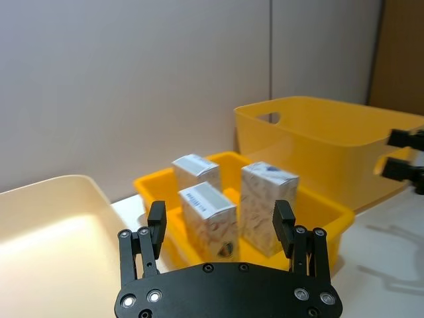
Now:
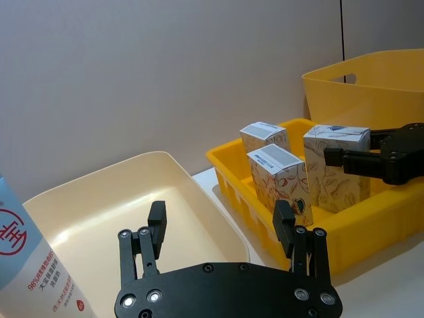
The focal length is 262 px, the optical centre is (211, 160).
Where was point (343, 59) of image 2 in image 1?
[270, 97]
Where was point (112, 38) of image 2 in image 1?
[32, 43]
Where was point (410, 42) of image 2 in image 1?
[321, 91]
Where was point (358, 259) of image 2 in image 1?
hidden
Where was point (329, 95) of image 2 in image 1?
[258, 132]
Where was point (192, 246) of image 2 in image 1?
[111, 289]
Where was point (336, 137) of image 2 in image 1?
[265, 181]
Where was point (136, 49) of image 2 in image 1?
[62, 60]
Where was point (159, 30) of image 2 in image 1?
[92, 44]
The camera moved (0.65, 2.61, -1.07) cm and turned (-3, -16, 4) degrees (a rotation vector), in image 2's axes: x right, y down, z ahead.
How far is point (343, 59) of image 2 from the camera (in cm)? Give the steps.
In image 1: (270, 97)
Lens distortion: small
Without the rotation = (270, 97) rotated by (3, 16, -4) degrees = (350, 67)
Shift in y = 67 - 59 = 8 px, too small to triangulate
Depth by eye ≈ 56.6 cm
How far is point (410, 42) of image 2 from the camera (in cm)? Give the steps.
In image 1: (321, 91)
Lens distortion: small
Without the rotation = (321, 91) rotated by (3, 16, -4) degrees = (417, 50)
Shift in y = 50 - 42 = 8 px, too small to triangulate
Depth by eye ≈ 61.6 cm
